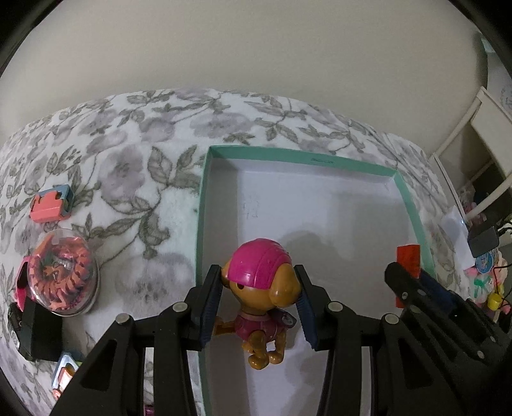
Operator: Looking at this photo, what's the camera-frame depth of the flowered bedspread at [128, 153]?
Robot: 18.6 cm
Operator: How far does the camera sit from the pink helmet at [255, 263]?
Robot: 9.3 cm
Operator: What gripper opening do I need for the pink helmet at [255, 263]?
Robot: 2.9 cm
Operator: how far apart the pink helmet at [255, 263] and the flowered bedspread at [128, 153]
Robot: 20.0 cm
